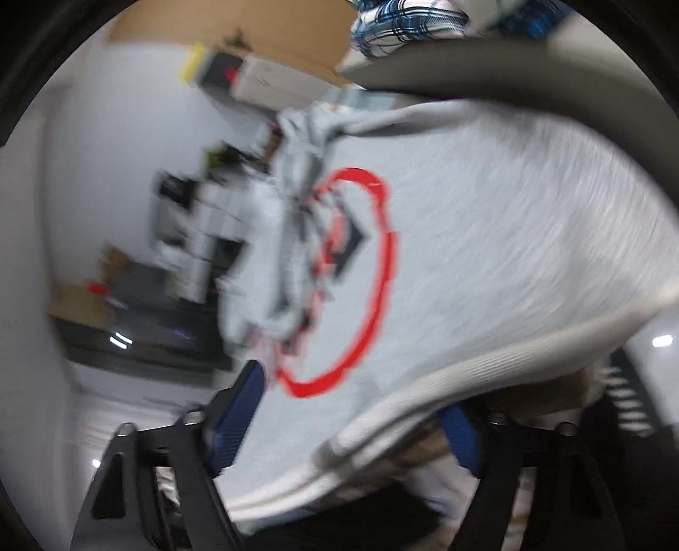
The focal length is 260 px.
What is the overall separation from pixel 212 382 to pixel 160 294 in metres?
1.156

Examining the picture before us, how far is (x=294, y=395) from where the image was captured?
25.8 cm

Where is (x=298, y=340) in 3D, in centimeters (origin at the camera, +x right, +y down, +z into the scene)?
(-5.4, 5.1, 28.0)

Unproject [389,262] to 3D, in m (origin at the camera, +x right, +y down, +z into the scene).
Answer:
(0.029, -0.021, 0.177)

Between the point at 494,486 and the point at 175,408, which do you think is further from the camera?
the point at 175,408

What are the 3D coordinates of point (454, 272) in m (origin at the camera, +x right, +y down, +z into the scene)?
(0.056, -0.011, 0.128)

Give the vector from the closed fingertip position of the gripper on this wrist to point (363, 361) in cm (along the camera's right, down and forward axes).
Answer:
(1.0, 1.0, 4.9)

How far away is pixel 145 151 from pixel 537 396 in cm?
212.1

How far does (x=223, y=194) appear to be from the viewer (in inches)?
51.67

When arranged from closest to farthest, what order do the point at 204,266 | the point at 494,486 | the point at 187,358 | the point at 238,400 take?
the point at 494,486 < the point at 238,400 < the point at 204,266 < the point at 187,358

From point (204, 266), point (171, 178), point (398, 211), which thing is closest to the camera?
point (398, 211)

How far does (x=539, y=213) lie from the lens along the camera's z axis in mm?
88

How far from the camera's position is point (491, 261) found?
0.109 m

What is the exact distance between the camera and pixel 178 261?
143.5cm

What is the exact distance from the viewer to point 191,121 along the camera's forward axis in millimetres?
1227

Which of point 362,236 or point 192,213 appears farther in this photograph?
point 192,213

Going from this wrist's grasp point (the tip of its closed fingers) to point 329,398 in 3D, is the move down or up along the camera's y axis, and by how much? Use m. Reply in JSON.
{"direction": "down", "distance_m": 0.050}

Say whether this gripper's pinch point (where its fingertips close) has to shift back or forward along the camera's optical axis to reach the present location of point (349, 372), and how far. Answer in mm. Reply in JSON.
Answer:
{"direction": "forward", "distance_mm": 60}

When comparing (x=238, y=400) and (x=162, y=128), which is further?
(x=162, y=128)

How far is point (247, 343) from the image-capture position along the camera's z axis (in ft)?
1.542

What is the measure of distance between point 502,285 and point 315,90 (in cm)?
144.0

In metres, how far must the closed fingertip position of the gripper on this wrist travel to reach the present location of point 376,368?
0.042

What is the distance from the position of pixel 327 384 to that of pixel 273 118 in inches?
71.56

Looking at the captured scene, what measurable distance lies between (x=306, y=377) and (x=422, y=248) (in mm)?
167

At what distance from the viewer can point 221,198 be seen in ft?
4.337

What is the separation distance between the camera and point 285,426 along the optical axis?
26.1 cm

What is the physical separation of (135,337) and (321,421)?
7.324ft
